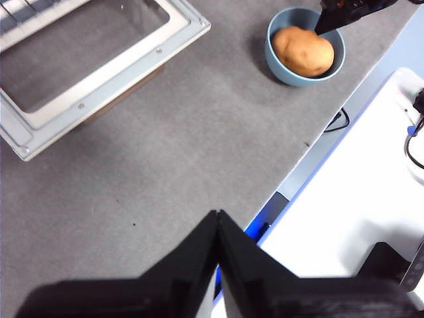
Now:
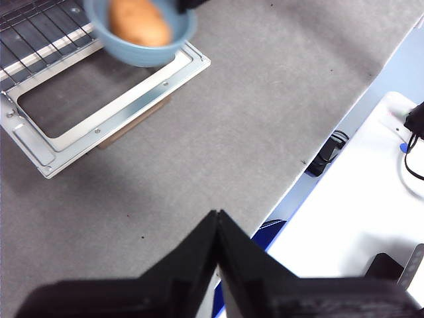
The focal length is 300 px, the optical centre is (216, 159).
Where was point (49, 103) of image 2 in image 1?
[23, 68]
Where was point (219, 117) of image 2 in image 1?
[218, 91]
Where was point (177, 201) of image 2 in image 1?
[172, 185]
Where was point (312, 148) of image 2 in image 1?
[316, 129]
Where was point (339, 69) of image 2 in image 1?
[350, 39]
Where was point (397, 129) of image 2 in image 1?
[406, 110]
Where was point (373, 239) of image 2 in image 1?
[374, 227]
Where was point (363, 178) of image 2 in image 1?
[368, 163]
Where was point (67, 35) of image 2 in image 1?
out of view
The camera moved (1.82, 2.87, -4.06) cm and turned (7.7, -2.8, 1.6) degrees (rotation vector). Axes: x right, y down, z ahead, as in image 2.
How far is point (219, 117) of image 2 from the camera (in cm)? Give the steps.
Same point in image 1: (218, 91)
Lens distortion: small
With the camera's turn undone = (218, 91) rotated by (-7.7, 2.8, -1.6) degrees = (231, 132)
Shift in y = 132 − 117 = 15 px
Pixels from centre = 132 − 159 = -27 px
Depth = (focal length × move down − pixels from centre × move ahead) ÷ shift = (300 × 2.87 − (-27) × (-4.06)) ÷ 15 = (861 − 109.62) ÷ 15 = 751.38 ÷ 15 = 50.1 cm
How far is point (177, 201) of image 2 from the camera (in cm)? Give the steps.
Same point in image 1: (172, 185)
Lens distortion: small
With the camera's turn undone = (172, 185) rotated by (-7.7, 2.8, -1.6) degrees = (187, 227)
Shift in y = 227 − 201 = 26 px
Pixels from centre = 227 − 159 = 68 px
Depth = (focal length × move down − pixels from centre × move ahead) ÷ shift = (300 × 2.87 − 68 × (-4.06)) ÷ 26 = (861 − (-276.08)) ÷ 26 = 1137.08 ÷ 26 = 43.7 cm
